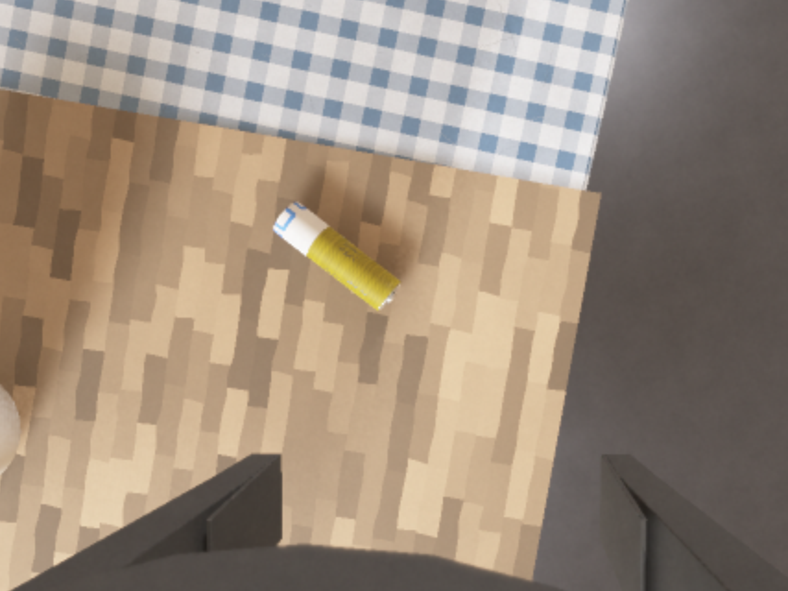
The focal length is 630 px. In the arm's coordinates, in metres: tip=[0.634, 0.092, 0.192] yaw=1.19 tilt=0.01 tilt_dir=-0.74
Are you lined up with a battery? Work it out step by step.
Battery: pixel (336, 255)
Going straight down, the gripper lands at: (458, 407)
Offset right in the picture ≈ -0.044 m
Offset up in the picture ≈ 0.060 m
Picture right, in the arm's axes = (cos(yaw), sin(yaw)) = (cos(1.19), sin(1.19)) = (0.372, 0.928)
Picture up, in the arm's axes = (-sin(yaw), cos(yaw)) = (-0.928, 0.372)
Move = offset right × picture right + offset up × picture up = -0.044 × (0.372, 0.928) + 0.060 × (-0.928, 0.372) = (-0.072, -0.019) m
New position = tip + move = (0.634, 0.092) + (-0.072, -0.019) = (0.562, 0.073) m
Distance to move = √((-0.072)² + (-0.019)²) = 0.074 m
Lined up (within 0.02 m)? 0.074 ≥ 0.02, so no
